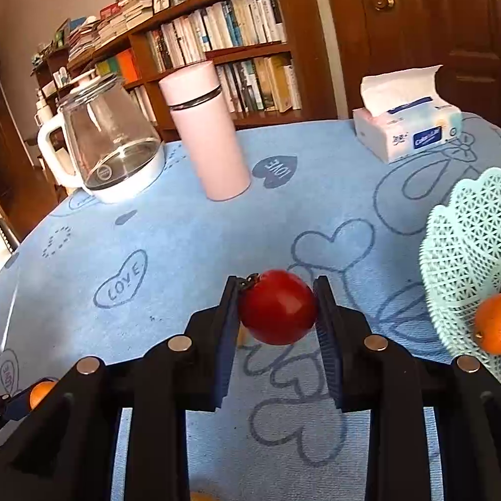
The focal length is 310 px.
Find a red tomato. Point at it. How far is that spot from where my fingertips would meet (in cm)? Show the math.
Where the fingertips would meet: at (277, 293), depth ≈ 12.9 cm
Red tomato: at (279, 306), depth ≈ 10.5 cm
Ahead = object depth - fingertip depth = 10.5 - 12.9 = -2.4 cm
Right of the fingertips ≈ 0.0 cm
Down from the fingertips ≈ -0.2 cm
Total distance = sqrt(ahead^2 + right^2 + down^2) = sqrt((-2.4)^2 + 0.0^2 + (-0.2)^2) = 2.4 cm
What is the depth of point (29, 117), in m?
3.14
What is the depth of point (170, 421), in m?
0.05
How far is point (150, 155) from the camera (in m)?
0.45
